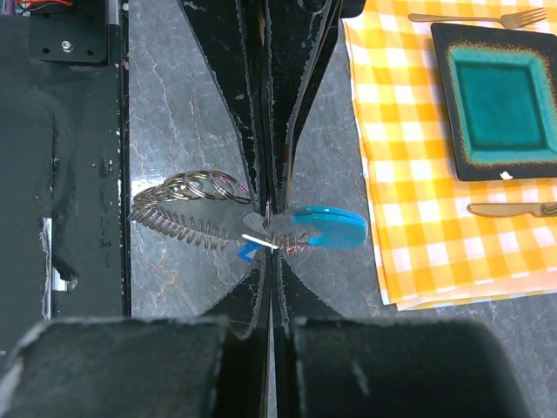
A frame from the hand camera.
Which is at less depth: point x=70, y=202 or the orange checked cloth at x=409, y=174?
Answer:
point x=70, y=202
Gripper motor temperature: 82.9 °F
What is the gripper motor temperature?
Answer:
The gripper motor temperature is 82.9 °F.
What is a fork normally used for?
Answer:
Picking up and eating food.
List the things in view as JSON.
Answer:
["black gripper", "metal wire coil", "curved blue piece", "checked cloth", "square plate", "fork", "knife", "gray tabletop", "black panel"]
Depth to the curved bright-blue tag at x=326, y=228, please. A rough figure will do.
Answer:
roughly 163 mm
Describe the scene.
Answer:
A black gripper is over a gray surface, with a coiled metal wire object and a bright blue piece at its tips. To the right, a square teal plate with a dark rim sits on a yellow-and-white checked cloth, with a fork and a knife beside it. A black panel runs along the left side.
